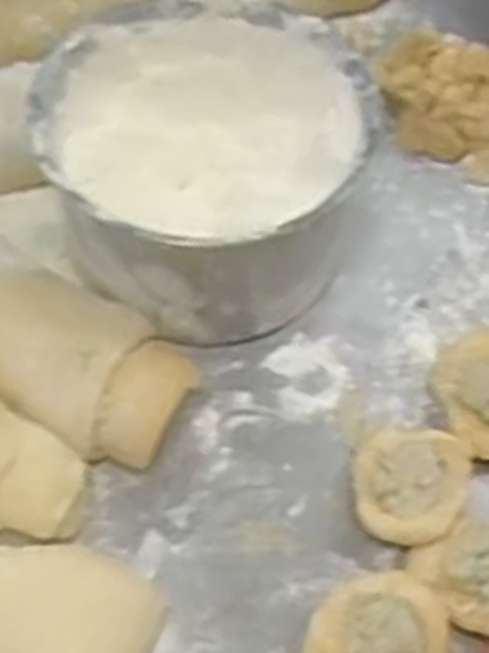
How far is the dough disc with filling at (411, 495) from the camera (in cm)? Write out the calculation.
Opposite edges: (350, 474), (471, 474)
Actual size ≈ 5.4 cm
Size in the image = 471 − 350 = 121 px
Focal length ≈ 1100 px
Depth = focal length × actual size ÷ size in the image = 1100 × 5.4 ÷ 121 = 49.1 cm
